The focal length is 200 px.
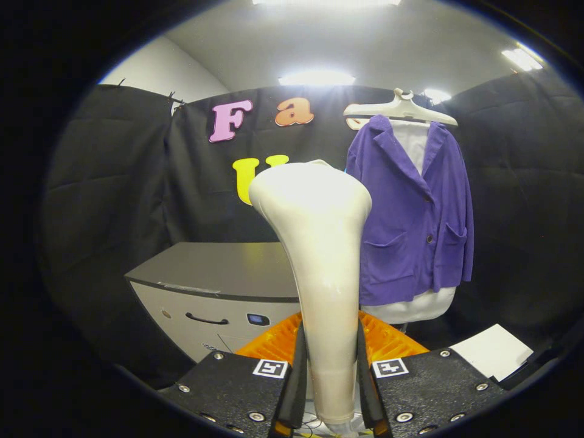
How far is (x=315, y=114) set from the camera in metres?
1.001

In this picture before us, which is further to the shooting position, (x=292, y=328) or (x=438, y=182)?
(x=438, y=182)

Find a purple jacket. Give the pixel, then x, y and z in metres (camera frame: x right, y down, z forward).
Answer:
(416, 213), at (0.322, -0.021, 0.448)

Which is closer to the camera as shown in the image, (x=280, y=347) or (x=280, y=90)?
(x=280, y=347)

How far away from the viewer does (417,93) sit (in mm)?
964

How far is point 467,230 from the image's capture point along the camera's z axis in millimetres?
421

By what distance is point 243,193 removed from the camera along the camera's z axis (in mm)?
1053

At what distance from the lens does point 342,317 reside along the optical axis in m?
0.102

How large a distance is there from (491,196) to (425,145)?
59.1cm

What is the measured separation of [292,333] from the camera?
103 millimetres

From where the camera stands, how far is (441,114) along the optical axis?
1.416ft

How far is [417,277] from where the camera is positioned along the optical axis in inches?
17.43

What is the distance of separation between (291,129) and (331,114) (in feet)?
0.843

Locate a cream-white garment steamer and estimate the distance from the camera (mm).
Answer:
[319, 243], 116 mm

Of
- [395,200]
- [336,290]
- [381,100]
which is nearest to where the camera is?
[336,290]

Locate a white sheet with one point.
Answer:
[493, 352]

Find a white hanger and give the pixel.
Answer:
(401, 109)

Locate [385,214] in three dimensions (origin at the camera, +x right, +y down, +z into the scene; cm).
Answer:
(23.8, -1.5, 46.9)

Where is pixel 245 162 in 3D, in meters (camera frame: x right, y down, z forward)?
(-0.264, -0.353, 1.034)

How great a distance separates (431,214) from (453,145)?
265mm

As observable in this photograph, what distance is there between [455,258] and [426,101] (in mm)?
1344
